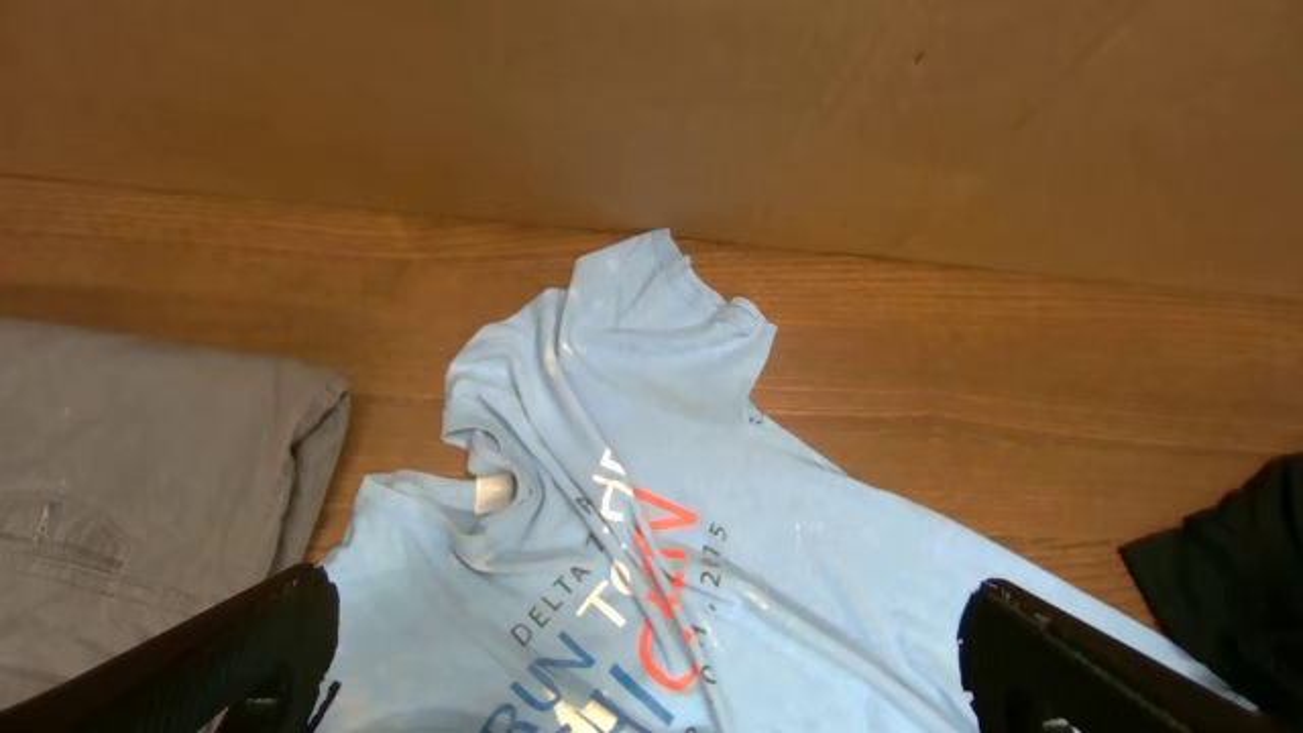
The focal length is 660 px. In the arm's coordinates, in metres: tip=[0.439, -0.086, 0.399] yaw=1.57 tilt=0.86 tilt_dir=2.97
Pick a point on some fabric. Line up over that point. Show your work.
Fabric: pixel (699, 589)
Where the gripper would land: (540, 631)
Error right in the image ~ 0.116 m
Error up in the image ~ 0.030 m
Image right, in the arm's axes = (cos(yaw), sin(yaw)) = (cos(1.57), sin(1.57)) = (0.001, 1.000)
Image up, in the arm's axes = (-sin(yaw), cos(yaw)) = (-1.000, 0.001)
Move = error right * image right + error up * image up = 0.116 * (0.001, 1.000) + 0.030 * (-1.000, 0.001) = (-0.030, 0.116) m
Target = tip + move = (0.439, -0.086) + (-0.030, 0.116) = (0.409, 0.030) m
Length of the move = sqrt((-0.030)**2 + 0.116**2) = 0.120 m
Lined up to begin with (within 0.02 m)? 0.120 >= 0.02, so no
